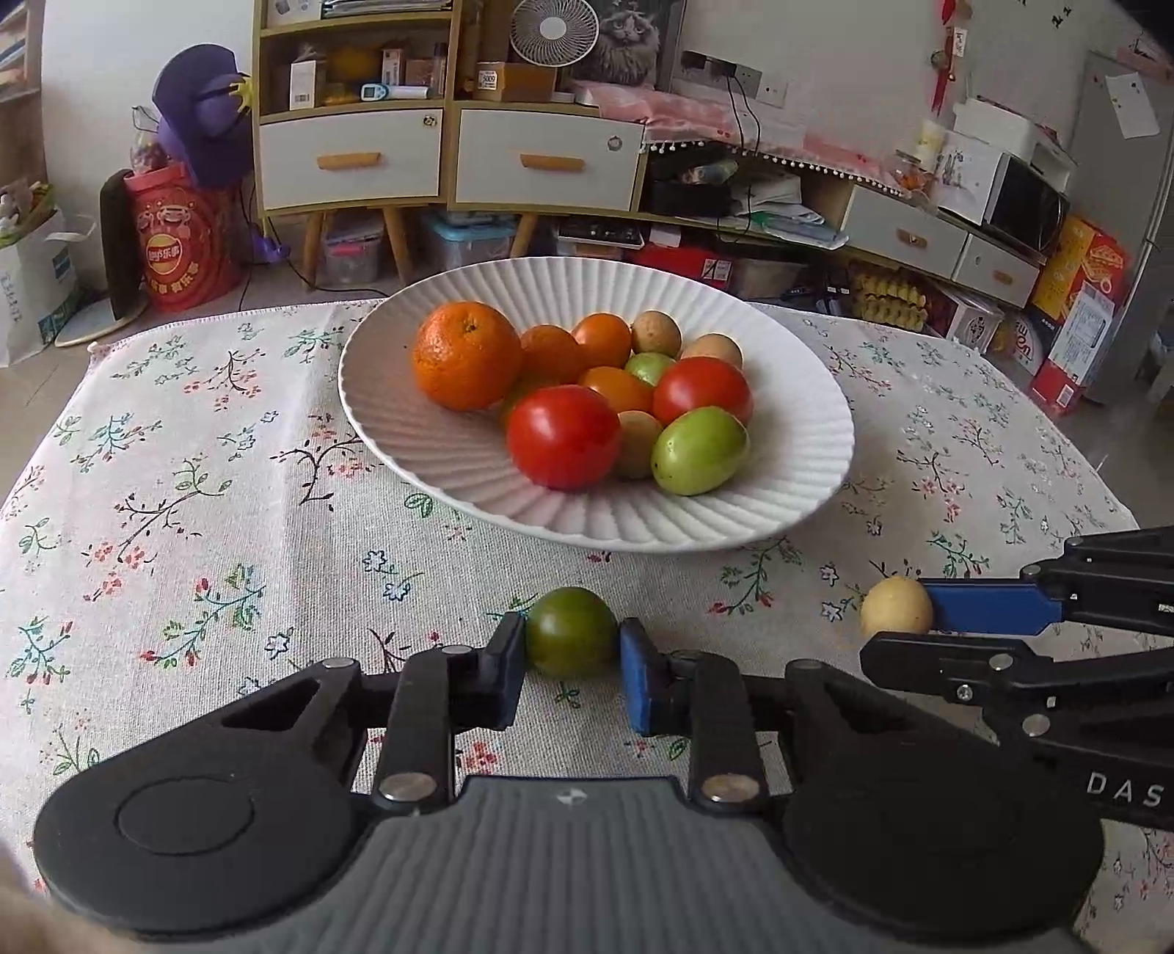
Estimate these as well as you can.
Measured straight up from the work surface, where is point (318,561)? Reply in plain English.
Its height is 0.000 metres.
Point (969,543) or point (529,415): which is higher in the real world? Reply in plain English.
Point (529,415) is higher.
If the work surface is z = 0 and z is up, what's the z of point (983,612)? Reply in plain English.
Its height is 0.045 metres.
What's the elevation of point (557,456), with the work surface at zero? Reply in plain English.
Its height is 0.042 metres.
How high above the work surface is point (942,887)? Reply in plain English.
Its height is 0.103 metres.
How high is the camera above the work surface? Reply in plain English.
The camera is at 0.148 metres.
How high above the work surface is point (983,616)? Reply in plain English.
Its height is 0.044 metres.
